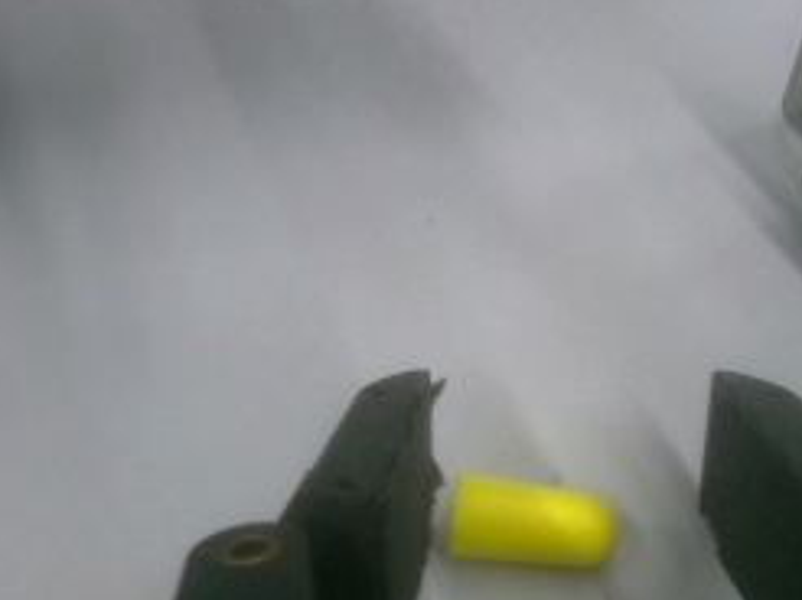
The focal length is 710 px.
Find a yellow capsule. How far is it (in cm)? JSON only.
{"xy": [519, 523], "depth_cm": 10.2}
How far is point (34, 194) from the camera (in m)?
0.150
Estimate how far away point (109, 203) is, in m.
0.148
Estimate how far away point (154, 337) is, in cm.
13.2
